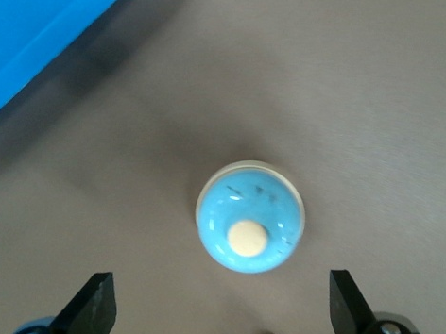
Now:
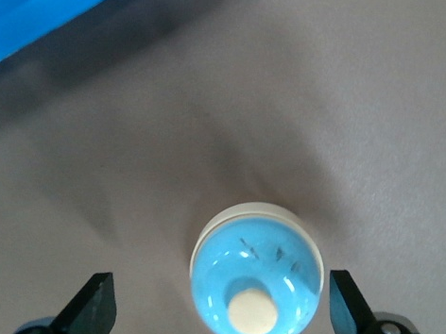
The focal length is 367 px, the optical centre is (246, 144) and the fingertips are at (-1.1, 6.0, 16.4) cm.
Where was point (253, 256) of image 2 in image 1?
[239, 197]
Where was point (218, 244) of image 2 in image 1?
[212, 196]
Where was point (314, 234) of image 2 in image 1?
[289, 176]
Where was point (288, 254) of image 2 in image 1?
[266, 190]
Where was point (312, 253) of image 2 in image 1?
[287, 188]
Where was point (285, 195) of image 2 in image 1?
[259, 151]
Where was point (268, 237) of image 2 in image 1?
[249, 181]
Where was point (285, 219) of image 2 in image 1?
[262, 168]
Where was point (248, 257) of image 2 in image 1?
[236, 198]
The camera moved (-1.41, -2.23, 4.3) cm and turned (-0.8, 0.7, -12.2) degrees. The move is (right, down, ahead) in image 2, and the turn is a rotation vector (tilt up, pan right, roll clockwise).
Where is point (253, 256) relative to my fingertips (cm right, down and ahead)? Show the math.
Same point in image 1: (239, 197)
Lens distortion: small
Without the rotation = (239, 197) rotated by (0.8, -0.7, 12.2) degrees = (224, 189)
Disparity in y = 189 - 256 = -67 px
Pixels from centre = 189 - 144 = 45 px
Depth = (focal length * move down - pixels from centre * move ahead) / disparity = (367 * (-2.23) - 45 * 4.3) / (-67) = (-818.41 - 193.5) / (-67) = -1011.91 / (-67) = 15.1 cm
Right of the camera = (x - centre x) * depth / focal length = (253 - 246) * 15.1 / 367 = 0.3 cm
Down from the camera = (y - centre y) * depth / focal length = (256 - 144) * 15.1 / 367 = 4.6 cm
Offset = (right, down, depth) - fingertips = (0.3, 4.6, 15.1) - (-1.1, 6.0, 16.4) = (1.4, -1.4, -1.3) cm
Between the fingers? maybe
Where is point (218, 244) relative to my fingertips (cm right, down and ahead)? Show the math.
Same point in image 1: (212, 196)
Lens distortion: small
Without the rotation = (212, 196) rotated by (0.8, -0.7, 12.2) degrees = (198, 182)
Disparity in y = 182 - 244 = -62 px
Pixels from centre = 182 - 144 = 38 px
Depth = (focal length * move down - pixels from centre * move ahead) / disparity = (367 * (-2.23) - 38 * 4.3) / (-62) = (-818.41 - 163.4) / (-62) = -981.81 / (-62) = 15.8 cm
Right of the camera = (x - centre x) * depth / focal length = (218 - 246) * 15.8 / 367 = -1.2 cm
Down from the camera = (y - centre y) * depth / focal length = (244 - 144) * 15.8 / 367 = 4.3 cm
Offset = (right, down, depth) - fingertips = (-1.2, 4.3, 15.8) - (-1.1, 6.0, 16.4) = (-0.1, -1.7, -0.6) cm
Between the fingers? maybe
